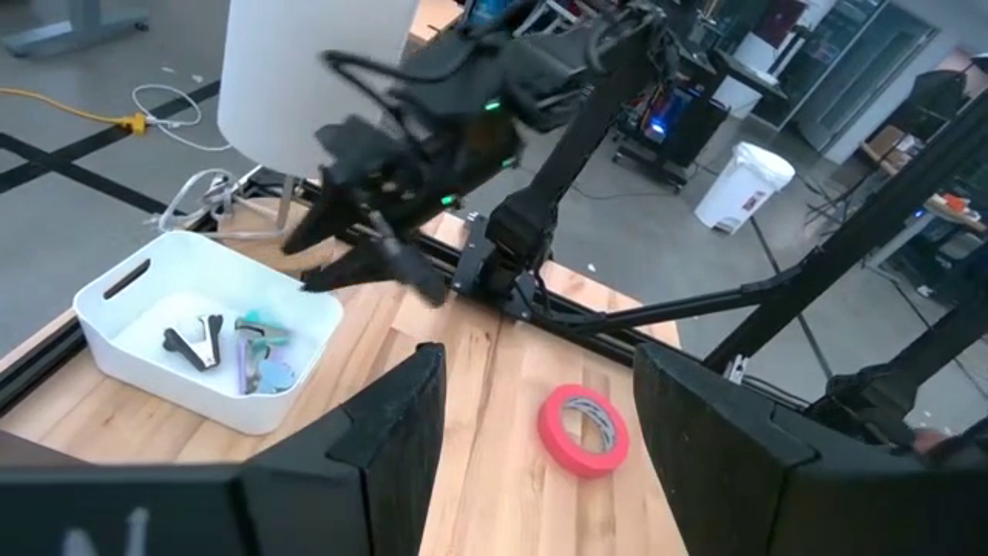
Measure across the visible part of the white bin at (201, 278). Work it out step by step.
True size ≈ 15.5 cm
Edges: (166, 399), (233, 252)
Apparent size = √((233 - 166)² + (399 - 252)²) = 162 px
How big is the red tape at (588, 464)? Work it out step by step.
True size ≈ 11.5 cm
Edges: (549, 397), (617, 466)
Apparent size = √((617 - 549)² + (466 - 397)²) = 97 px
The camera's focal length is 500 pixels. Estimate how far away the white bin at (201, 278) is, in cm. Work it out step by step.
Distance = focal length × true size / apparent size = 500 × 15.5 / 162 = 47.8 cm
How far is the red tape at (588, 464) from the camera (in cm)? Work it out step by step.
Distance = focal length × true size / apparent size = 500 × 11.5 / 97 = 59.3 cm
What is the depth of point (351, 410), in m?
0.074
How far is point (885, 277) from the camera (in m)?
4.777
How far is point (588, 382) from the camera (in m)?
0.721
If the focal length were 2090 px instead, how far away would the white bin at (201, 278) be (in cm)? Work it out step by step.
Distance = focal length × true size / apparent size = 2090 × 15.5 / 162 = 200.0 cm
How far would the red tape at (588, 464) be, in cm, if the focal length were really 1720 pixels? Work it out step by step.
Distance = focal length × true size / apparent size = 1720 × 11.5 / 97 = 203.9 cm
